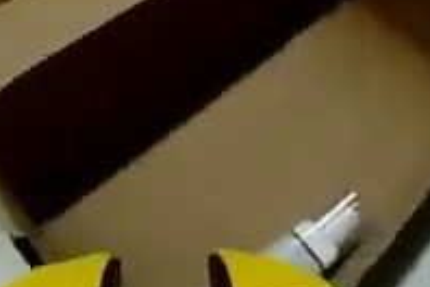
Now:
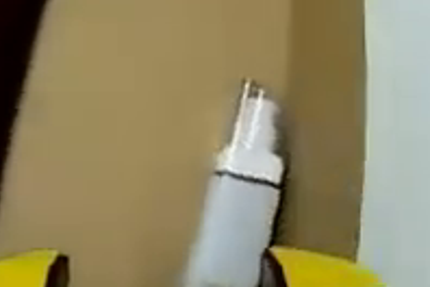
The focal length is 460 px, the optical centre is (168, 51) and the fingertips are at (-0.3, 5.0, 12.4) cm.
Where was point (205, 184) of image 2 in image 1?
[280, 236]
